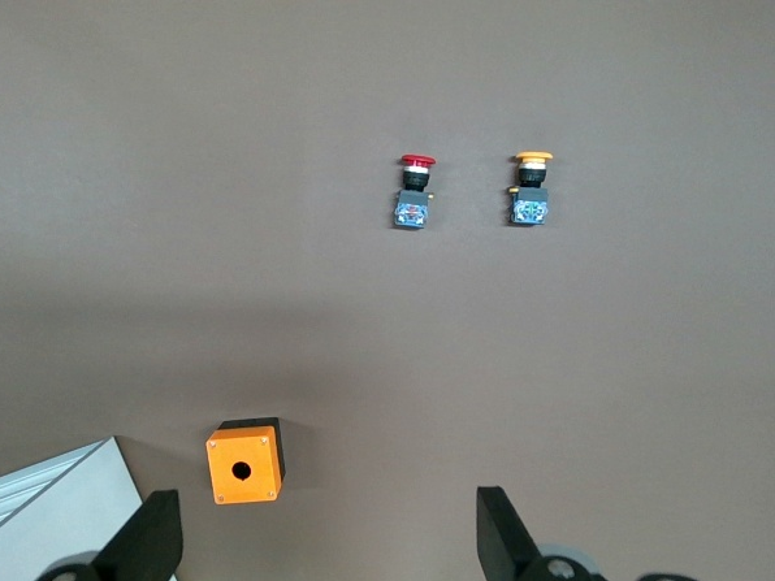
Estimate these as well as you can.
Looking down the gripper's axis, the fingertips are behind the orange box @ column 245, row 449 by 38.9 cm.
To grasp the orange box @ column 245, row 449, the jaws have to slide left.
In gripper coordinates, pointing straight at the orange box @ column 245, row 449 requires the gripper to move down.
